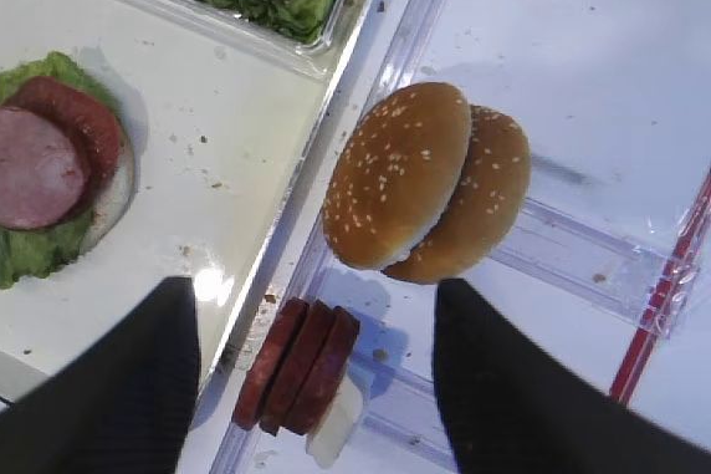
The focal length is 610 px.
L/R offset from the fingertips to the tray near (223, 103) (centimeters; use signs: + is right): -4.9
the tray near (223, 103) depth along approach from the fingertips (centimeters): 22.0
